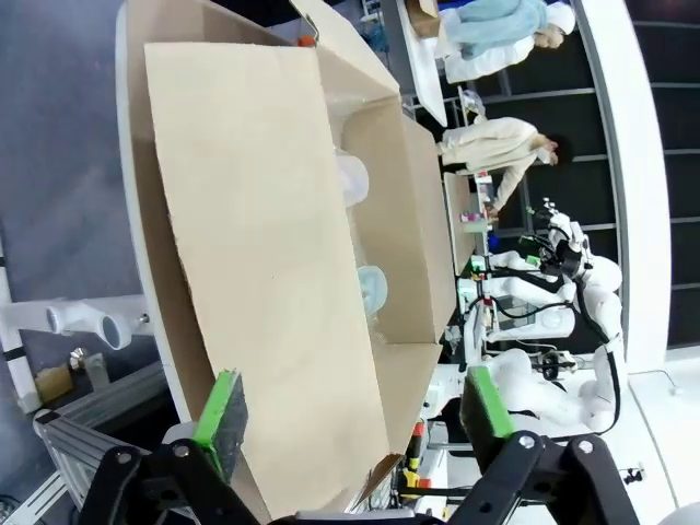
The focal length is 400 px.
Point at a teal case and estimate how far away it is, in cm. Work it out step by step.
Pixel: (373, 291)
Endpoints: (370, 265), (378, 312)
Size in pixels = √((378 - 370)² + (312 - 265)²) = 48 px
True size ≈ 6.0 cm
Distance = focal length · true size / size in pixels = 400 · 6.0 / 48 = 50.0 cm
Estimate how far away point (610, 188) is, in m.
4.129
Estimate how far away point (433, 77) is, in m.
1.478
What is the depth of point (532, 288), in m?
2.286
